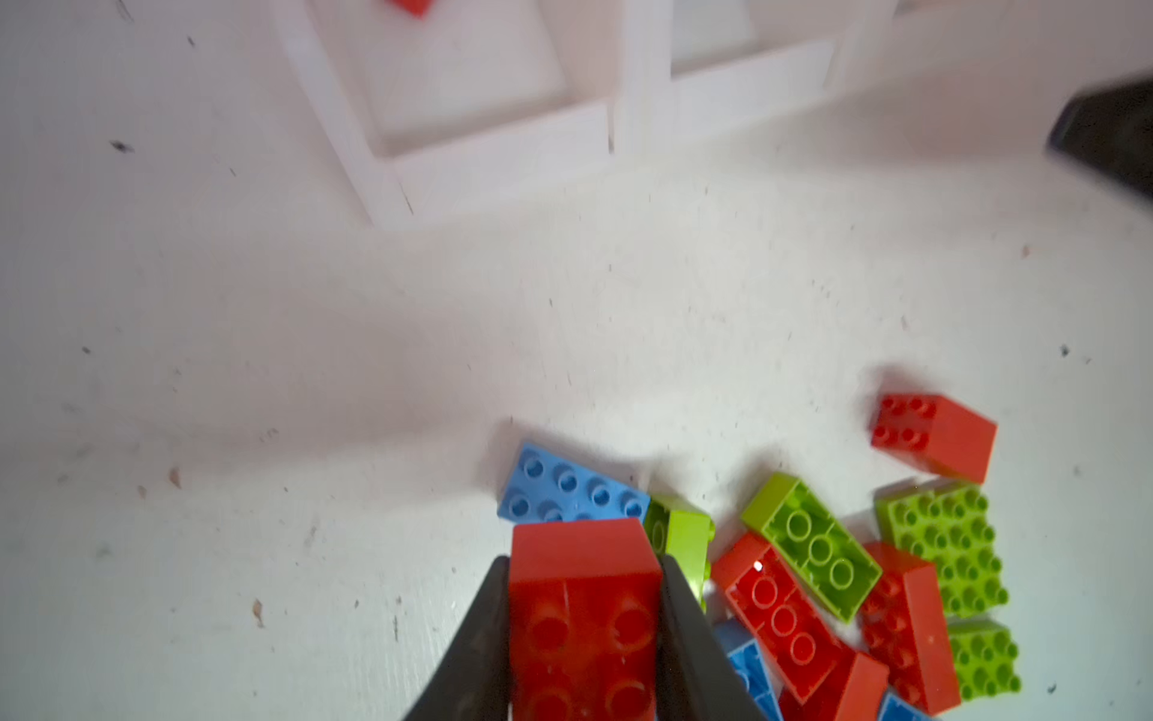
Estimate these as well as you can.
1. Which side of the frame should the arm head for if it wants to touch the green brick at (982, 644): left or right?
right
2. If the blue lego at (742, 649) is towed to the right on screen, is it being pulled toward the green brick at (982, 644)?
yes
3. Making a two-panel strip of the blue brick at (554, 489) and the lime green lego at (786, 514) arranged as they are in the photo, which panel goes on the left, the lime green lego at (786, 514) or the blue brick at (554, 489)?
the blue brick
4. If a person has spotted the blue lego at (742, 649), is looking leftward in the picture the right advice for finding the blue brick at (554, 489)?
yes
5. Suppose I mirror this picture across its horizontal axis. Would the lime green lego at (786, 514) then appear on the left or right?
right
